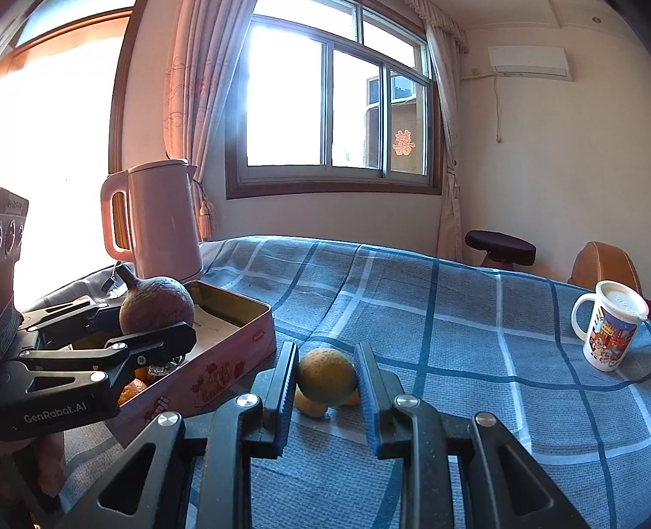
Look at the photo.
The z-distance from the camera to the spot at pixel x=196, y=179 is 0.951 metres.
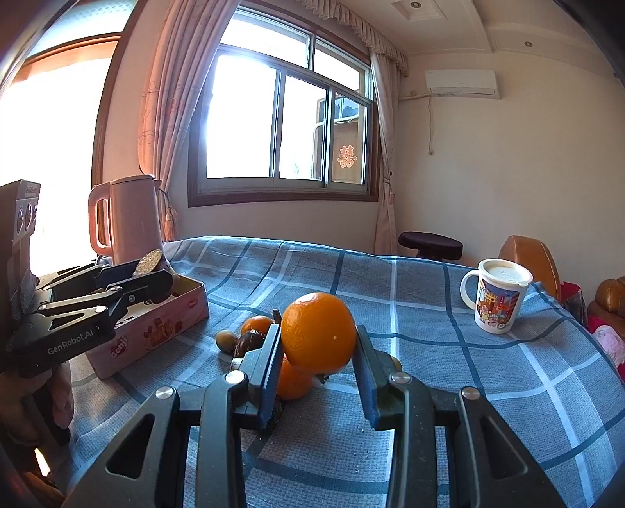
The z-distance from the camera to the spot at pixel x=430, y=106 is 1.886 metres.
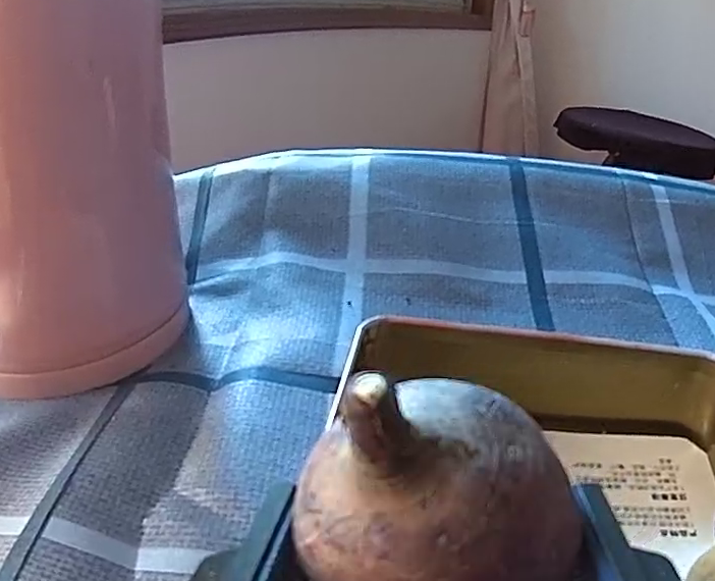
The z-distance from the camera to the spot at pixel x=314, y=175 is 0.393 metres.
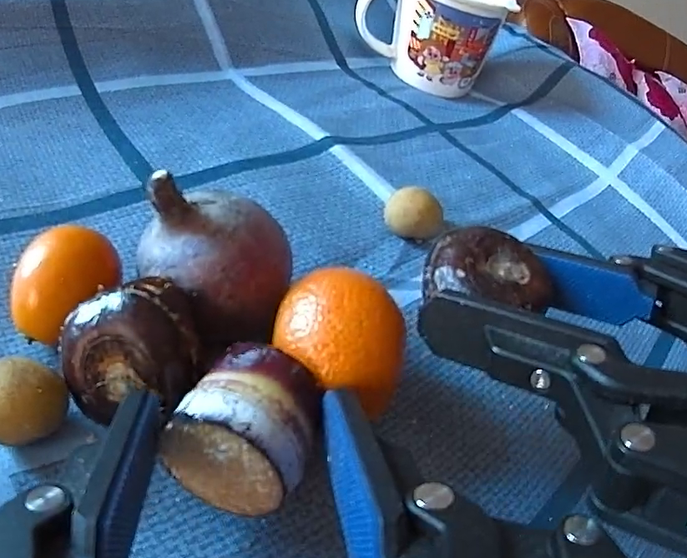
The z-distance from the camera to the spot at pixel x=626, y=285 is 0.140 metres.
